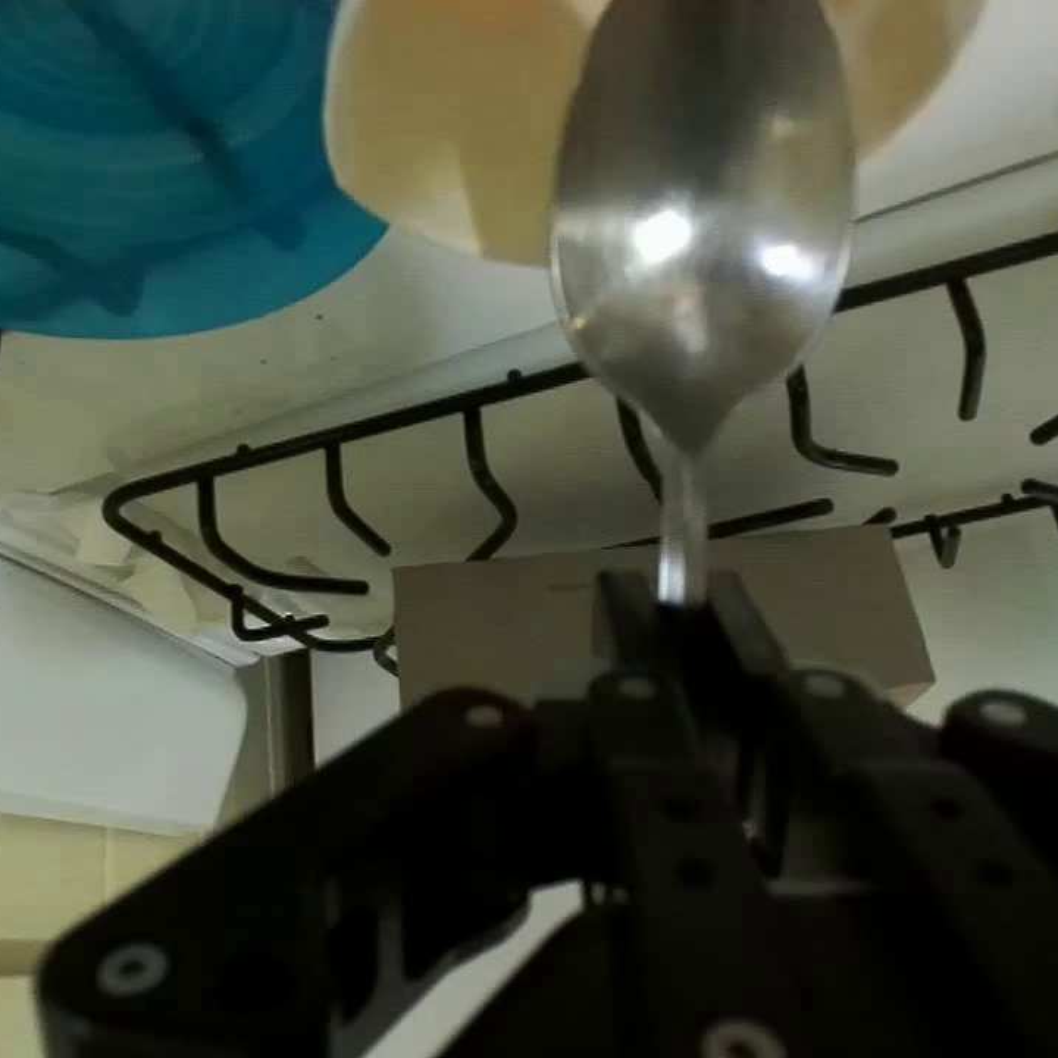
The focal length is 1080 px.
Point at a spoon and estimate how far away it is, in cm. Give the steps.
Location: (704, 250)
Opposite edges: (555, 296), (833, 305)
Size in pixels = √((833 - 555)² + (305 - 296)²) = 278 px
Actual size ≈ 4.1 cm
Distance = focal length · actual size / size in pixels = 1080 · 4.1 / 278 = 15.9 cm
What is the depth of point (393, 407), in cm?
40.9
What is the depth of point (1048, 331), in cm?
39.8
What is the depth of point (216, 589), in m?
0.517
